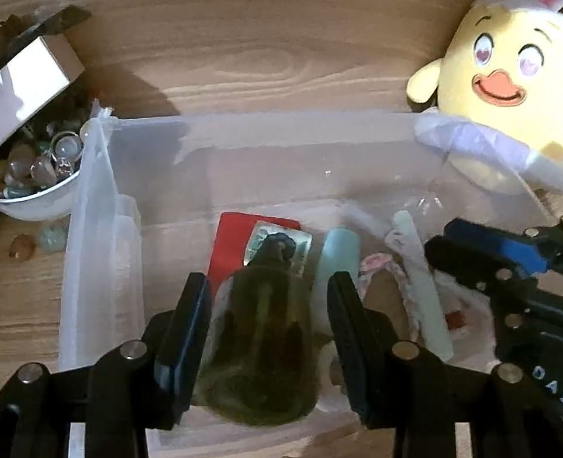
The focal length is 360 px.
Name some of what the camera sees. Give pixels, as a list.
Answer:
- clear bin (102, 223)

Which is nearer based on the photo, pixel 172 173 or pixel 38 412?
pixel 38 412

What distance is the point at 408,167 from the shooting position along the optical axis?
0.26 metres

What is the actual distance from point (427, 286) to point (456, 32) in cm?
26.5

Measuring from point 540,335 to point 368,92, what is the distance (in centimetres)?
28.5

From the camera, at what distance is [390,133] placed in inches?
8.90

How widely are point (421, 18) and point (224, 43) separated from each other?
0.611 feet

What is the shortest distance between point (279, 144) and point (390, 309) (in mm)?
120

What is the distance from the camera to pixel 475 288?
140 mm

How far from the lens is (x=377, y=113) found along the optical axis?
21.0 cm

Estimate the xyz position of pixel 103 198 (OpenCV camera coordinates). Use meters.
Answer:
(-0.090, -0.014, 0.165)

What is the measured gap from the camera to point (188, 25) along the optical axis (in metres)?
0.22

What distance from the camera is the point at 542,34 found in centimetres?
19.2

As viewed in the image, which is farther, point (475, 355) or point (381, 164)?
point (381, 164)

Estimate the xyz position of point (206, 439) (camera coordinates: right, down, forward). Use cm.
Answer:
(-3.5, 10.3, 15.0)

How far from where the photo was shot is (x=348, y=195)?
0.27 meters

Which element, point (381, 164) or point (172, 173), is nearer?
point (172, 173)

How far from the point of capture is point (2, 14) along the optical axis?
0.15 meters
